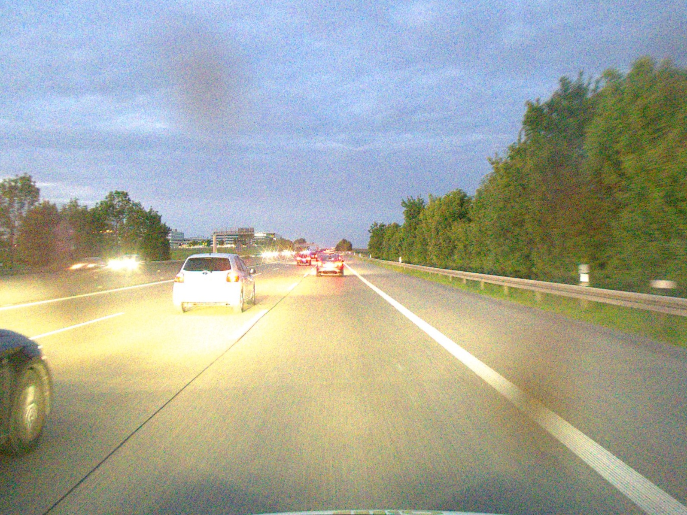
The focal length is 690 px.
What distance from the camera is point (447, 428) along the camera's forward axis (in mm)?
6211

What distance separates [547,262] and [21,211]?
59765 millimetres

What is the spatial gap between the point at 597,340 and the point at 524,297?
10659 millimetres

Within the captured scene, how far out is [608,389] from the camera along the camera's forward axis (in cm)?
795

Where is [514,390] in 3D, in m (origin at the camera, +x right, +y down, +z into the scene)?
(1.97, 1.46, 7.98)

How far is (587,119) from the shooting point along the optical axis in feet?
91.9

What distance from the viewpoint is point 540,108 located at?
30081 millimetres

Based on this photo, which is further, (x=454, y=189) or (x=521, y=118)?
(x=454, y=189)

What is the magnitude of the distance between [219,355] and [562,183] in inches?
868

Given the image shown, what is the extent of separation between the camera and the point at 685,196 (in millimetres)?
19086

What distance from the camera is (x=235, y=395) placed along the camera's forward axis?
7567mm

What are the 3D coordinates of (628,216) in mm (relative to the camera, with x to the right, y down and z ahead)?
(8553, -1173, 20724)

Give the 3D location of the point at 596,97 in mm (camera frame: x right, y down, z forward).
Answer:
(10328, -6239, 28183)

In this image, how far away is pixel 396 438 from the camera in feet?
19.5

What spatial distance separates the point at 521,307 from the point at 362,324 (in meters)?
6.92

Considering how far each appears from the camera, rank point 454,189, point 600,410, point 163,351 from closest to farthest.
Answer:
point 600,410
point 163,351
point 454,189

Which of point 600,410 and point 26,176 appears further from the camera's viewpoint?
point 26,176

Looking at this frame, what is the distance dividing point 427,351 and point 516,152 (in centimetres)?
2595

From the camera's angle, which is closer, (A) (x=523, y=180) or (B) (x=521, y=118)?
(B) (x=521, y=118)

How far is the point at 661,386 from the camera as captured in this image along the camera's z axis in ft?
27.0

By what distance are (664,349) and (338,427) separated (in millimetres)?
7432

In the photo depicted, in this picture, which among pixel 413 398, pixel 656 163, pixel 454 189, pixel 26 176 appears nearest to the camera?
pixel 413 398

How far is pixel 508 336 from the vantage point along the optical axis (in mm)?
13227
